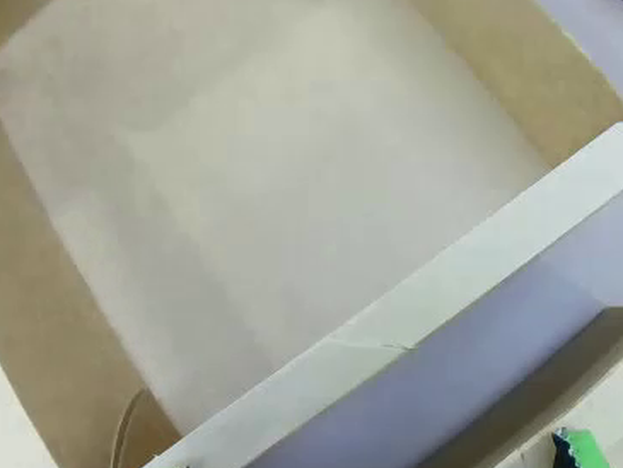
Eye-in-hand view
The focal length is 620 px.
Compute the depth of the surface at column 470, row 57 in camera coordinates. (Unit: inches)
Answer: 9.5 inches
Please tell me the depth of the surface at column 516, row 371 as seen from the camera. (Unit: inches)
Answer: 8.8 inches
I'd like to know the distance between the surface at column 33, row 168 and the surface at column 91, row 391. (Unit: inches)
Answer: 4.9 inches
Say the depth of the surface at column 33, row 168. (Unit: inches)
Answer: 10.8 inches
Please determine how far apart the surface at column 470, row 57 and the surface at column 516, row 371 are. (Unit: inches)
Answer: 5.0 inches
